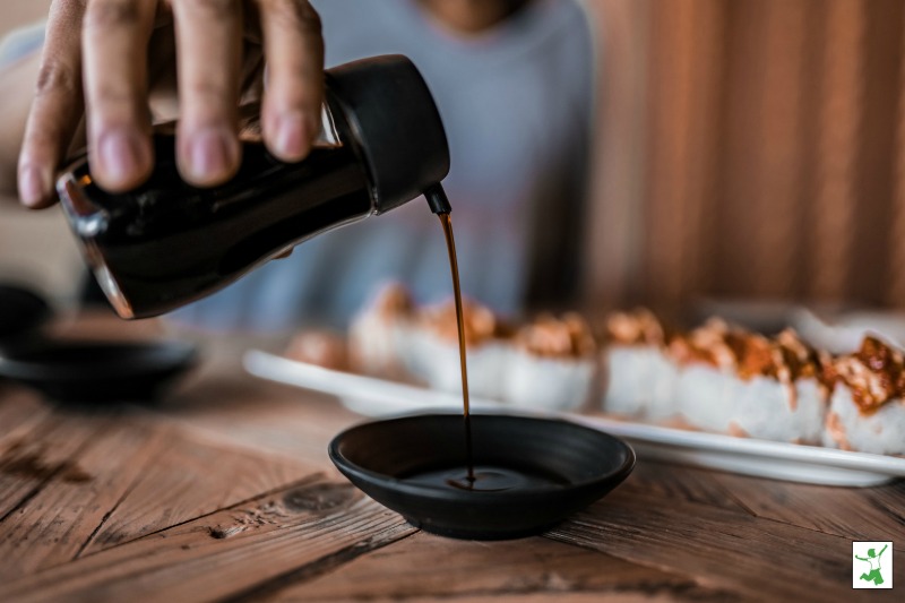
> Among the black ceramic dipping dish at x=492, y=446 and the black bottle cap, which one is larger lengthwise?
The black ceramic dipping dish.
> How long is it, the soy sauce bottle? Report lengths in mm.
116 mm.
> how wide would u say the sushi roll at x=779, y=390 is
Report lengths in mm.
40 mm.
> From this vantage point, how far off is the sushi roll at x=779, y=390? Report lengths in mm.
441 mm.
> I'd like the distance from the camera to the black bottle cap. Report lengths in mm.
358 mm.
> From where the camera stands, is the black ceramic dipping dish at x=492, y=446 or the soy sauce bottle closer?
The soy sauce bottle.
